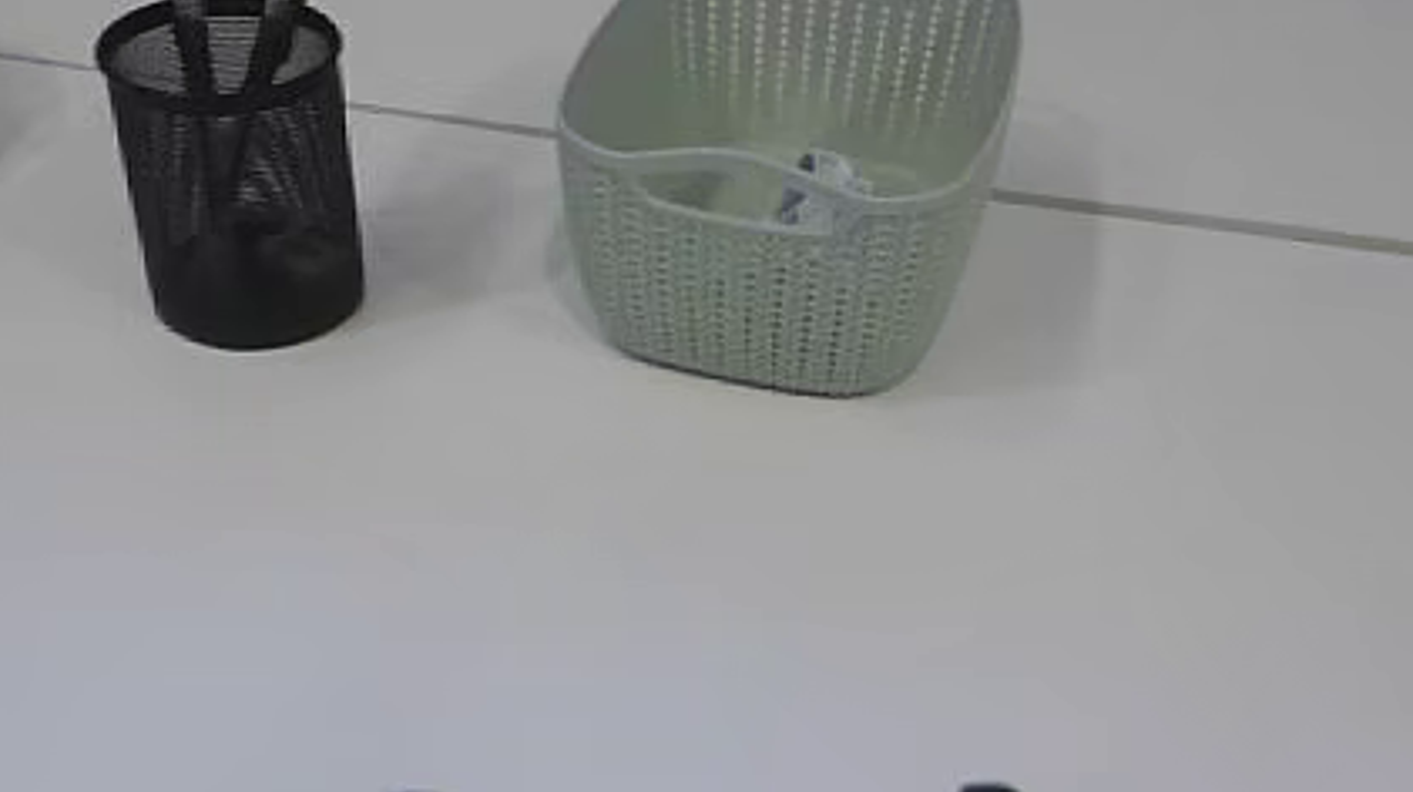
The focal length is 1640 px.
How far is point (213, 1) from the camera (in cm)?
61.7
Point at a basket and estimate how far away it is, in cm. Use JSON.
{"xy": [736, 263], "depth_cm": 56.9}
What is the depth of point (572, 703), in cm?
48.2
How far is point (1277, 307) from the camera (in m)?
0.662
